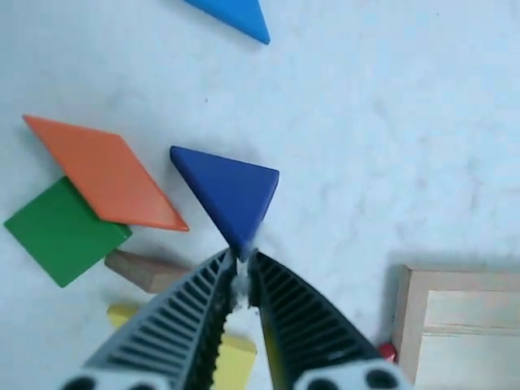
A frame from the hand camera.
Work out how far the dark blue triangle near (230, 190) is from the camera's viewpoint. Use centimetres. 13.9 cm
More than 2.3 cm wide: is that true of the green square near (62, 231)? yes
